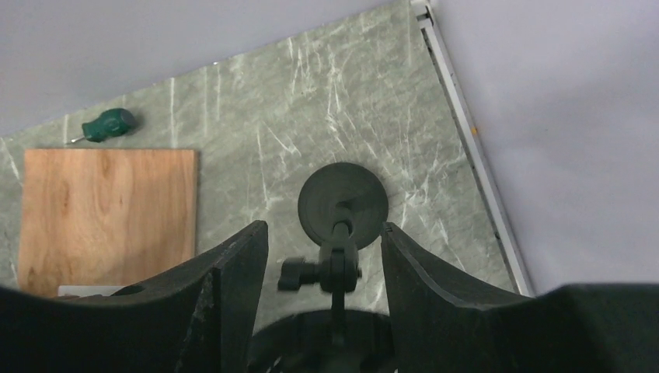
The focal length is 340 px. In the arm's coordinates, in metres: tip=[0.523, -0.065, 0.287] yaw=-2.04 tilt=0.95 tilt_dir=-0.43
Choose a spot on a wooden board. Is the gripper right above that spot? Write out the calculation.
Wooden board: pixel (110, 198)
Spot straight below the gripper: (344, 217)
Offset right in the picture ≈ -0.296 m
Offset up in the picture ≈ 0.024 m
Picture right, in the arm's axes = (cos(yaw), sin(yaw)) = (cos(-2.04), sin(-2.04)) = (-0.452, -0.892)
Picture up, in the arm's axes = (-sin(yaw), cos(yaw)) = (0.892, -0.452)
Move = offset right × picture right + offset up × picture up = -0.296 × (-0.452, -0.892) + 0.024 × (0.892, -0.452) = (0.155, 0.253) m
Goal = tip + move = (0.523, -0.065) + (0.155, 0.253) = (0.678, 0.188) m
Distance to move = √(0.155² + 0.253²) = 0.297 m
Lined up (within 0.02 m)? 0.297 ≥ 0.02, so no
